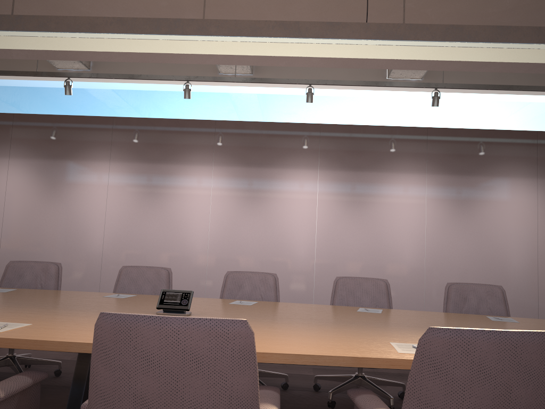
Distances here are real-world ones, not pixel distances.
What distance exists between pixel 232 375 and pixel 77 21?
97.8 inches

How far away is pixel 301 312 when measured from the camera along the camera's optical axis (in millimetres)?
3159

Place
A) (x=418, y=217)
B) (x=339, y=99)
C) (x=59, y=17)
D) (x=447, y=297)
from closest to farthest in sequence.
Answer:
(x=59, y=17)
(x=447, y=297)
(x=418, y=217)
(x=339, y=99)

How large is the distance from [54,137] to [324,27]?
5.62 metres

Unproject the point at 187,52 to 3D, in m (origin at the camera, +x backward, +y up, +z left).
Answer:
(-3.05, 0.98, 0.55)

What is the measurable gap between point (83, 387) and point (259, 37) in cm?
211

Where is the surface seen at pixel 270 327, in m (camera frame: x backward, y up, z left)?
(-2.47, -0.65, 0.01)

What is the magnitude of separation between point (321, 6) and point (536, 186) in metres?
4.68

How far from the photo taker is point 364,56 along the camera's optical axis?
2983 mm

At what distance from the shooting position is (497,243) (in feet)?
21.9

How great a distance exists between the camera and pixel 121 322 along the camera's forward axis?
4.52 feet

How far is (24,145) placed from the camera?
23.5 feet

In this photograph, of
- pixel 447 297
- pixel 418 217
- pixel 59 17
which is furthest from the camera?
pixel 418 217

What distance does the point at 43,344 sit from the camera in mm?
1902

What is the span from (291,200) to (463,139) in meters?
2.63

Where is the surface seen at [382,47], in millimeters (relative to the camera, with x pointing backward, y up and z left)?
(-2841, 943, -665)

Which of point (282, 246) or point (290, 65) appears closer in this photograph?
point (290, 65)

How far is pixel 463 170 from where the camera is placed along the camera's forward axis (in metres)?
6.79

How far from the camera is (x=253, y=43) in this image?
2869 mm

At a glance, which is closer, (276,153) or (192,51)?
(192,51)

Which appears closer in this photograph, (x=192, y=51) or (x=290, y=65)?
(x=192, y=51)

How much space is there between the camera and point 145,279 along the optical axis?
4231 millimetres

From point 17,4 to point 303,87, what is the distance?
4.27 meters
